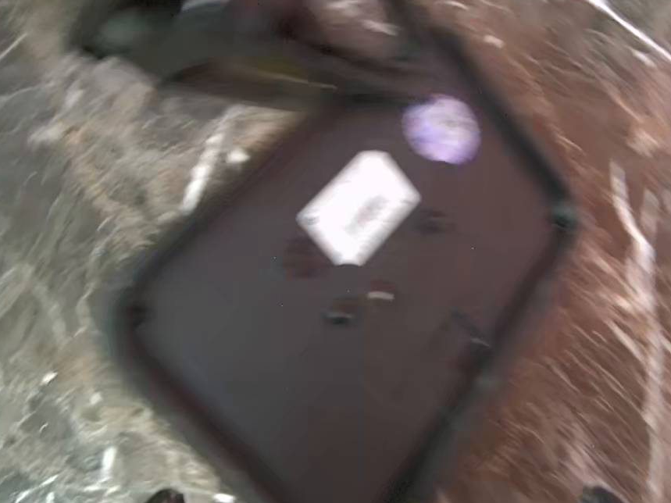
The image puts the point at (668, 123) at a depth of 288mm.
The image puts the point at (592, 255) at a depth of 252mm.
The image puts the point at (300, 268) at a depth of 158mm.
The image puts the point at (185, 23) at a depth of 123mm.
